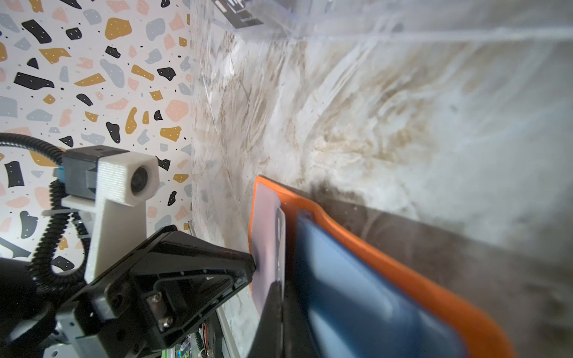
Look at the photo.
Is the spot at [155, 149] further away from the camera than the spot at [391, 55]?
yes
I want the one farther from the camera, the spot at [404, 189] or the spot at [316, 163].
spot at [316, 163]
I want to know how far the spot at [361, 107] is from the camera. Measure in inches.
3.1
